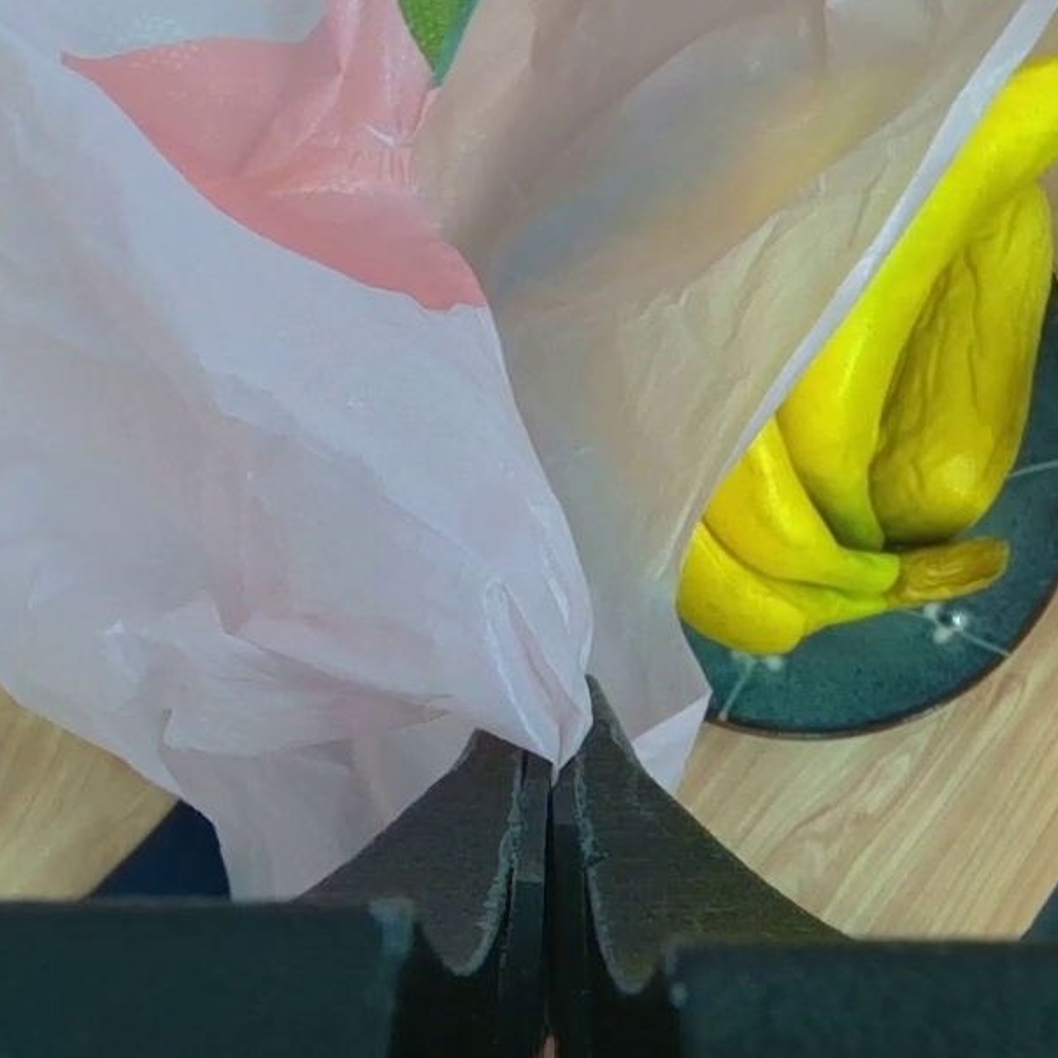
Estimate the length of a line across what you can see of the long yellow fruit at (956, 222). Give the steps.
True size ≈ 14.1 cm
Edges: (817, 506), (1037, 60)
Apparent size = √((1037 - 817)² + (506 - 60)²) = 497 px
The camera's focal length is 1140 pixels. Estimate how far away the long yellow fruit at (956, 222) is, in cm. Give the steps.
Distance from the camera = focal length × true size / apparent size = 1140 × 14.1 / 497 = 32.3 cm
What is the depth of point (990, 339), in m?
0.341
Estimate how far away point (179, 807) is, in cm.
32.8
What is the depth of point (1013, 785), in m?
0.395
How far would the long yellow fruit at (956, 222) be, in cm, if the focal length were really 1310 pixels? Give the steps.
Distance from the camera = focal length × true size / apparent size = 1310 × 14.1 / 497 = 37.2 cm
